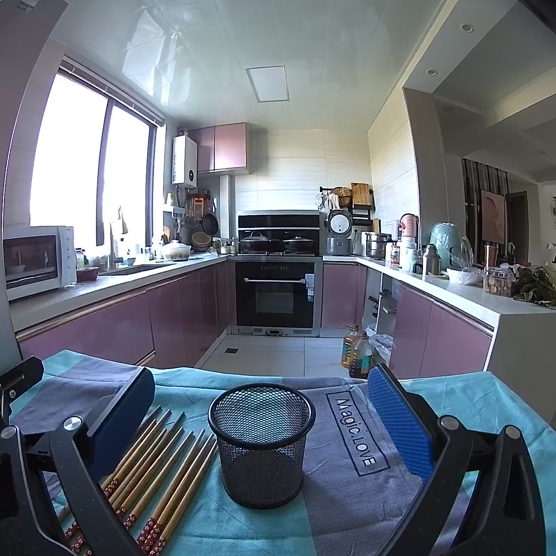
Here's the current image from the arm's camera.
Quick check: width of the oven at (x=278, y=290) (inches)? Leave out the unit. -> 32
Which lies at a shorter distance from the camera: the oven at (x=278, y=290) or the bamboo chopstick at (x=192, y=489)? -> bamboo chopstick
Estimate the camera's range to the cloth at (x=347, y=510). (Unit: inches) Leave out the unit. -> 7
